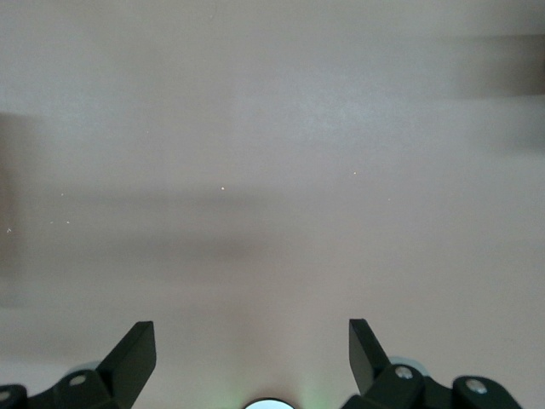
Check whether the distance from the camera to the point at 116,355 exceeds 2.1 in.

Yep

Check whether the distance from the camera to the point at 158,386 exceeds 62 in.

Nope

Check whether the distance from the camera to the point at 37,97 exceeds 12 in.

Yep

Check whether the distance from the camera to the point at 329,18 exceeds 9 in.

Yep

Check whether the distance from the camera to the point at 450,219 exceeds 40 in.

Nope

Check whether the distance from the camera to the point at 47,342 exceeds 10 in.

Yep

